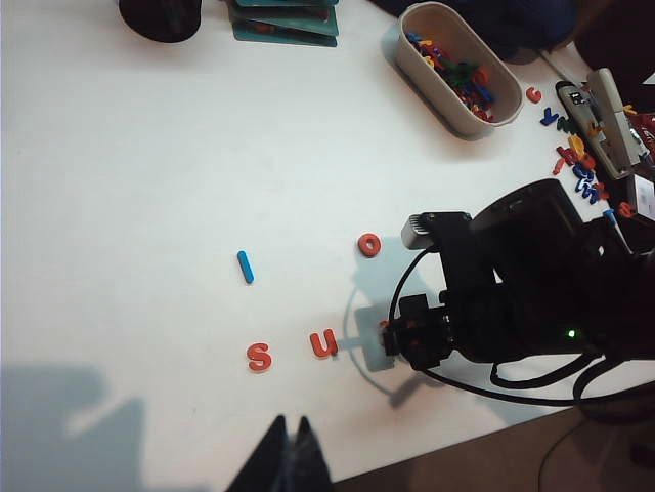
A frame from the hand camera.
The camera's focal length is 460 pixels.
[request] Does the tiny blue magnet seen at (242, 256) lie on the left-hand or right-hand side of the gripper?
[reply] Left, I think.
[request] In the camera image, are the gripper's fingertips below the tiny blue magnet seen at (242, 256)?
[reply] Yes.
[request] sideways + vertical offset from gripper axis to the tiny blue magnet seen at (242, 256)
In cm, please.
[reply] Move the gripper 8.3 centimeters to the left and 14.1 centimeters down.
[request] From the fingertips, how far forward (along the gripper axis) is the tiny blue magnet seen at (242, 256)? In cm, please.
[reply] That'd be 31.4 centimeters.
